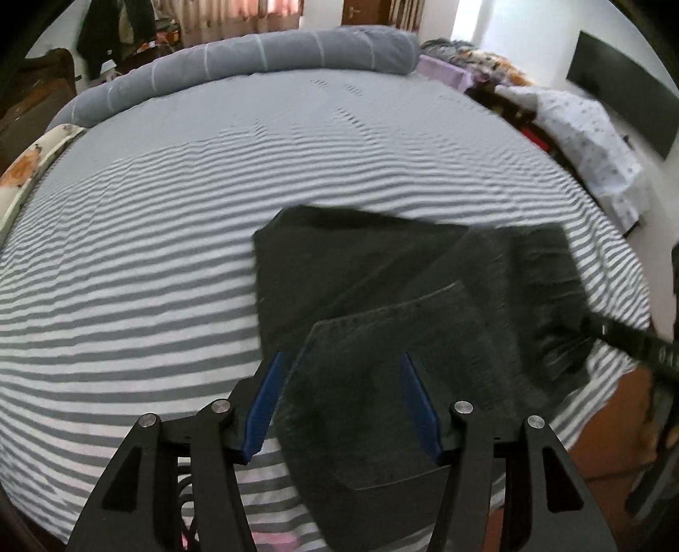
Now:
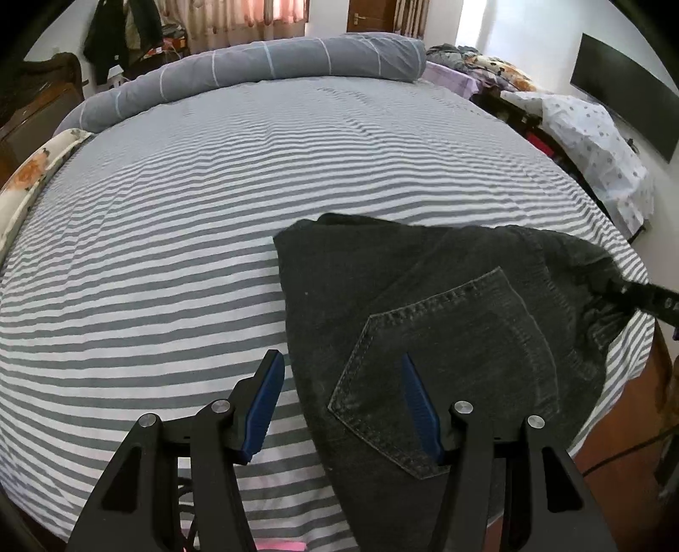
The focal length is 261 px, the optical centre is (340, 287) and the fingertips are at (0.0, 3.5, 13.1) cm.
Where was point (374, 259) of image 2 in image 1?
[356, 252]
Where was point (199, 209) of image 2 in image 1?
[187, 201]
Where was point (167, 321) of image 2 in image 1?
[154, 314]
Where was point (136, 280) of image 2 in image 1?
[124, 273]
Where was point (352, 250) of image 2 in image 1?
[334, 243]
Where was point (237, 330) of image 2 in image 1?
[222, 321]
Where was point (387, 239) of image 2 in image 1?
[371, 232]
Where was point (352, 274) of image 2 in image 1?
[333, 268]
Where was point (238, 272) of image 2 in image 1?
[223, 264]
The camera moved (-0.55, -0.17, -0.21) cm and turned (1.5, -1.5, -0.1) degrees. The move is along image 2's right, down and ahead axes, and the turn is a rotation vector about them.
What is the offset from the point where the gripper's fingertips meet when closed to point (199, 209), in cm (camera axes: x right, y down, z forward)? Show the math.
Same point in image 1: (187, 201)
Lens distortion: too large to triangulate
Depth ~ 24.5 cm
Right of the camera ~ -15.4 cm
Down from the camera ~ -8.5 cm
From the fingertips = (right, down, depth) - fingertips = (-15.4, -8.5, 24.5) - (0.0, 3.5, 13.1) = (-15.4, -12.0, 11.4) cm
Is that point where the fingertips would close? no
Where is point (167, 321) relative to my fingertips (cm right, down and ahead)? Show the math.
Same point in image 1: (154, 314)
Lens distortion: too large to triangulate
Depth ~ 17.1 cm
Right of the camera ~ -13.6 cm
Down from the camera ~ 2.7 cm
From the fingertips = (right, down, depth) - fingertips = (-13.6, 2.7, 17.1) - (0.0, 3.5, 13.1) = (-13.6, -0.8, 4.0) cm
Is that point where the fingertips would close? no
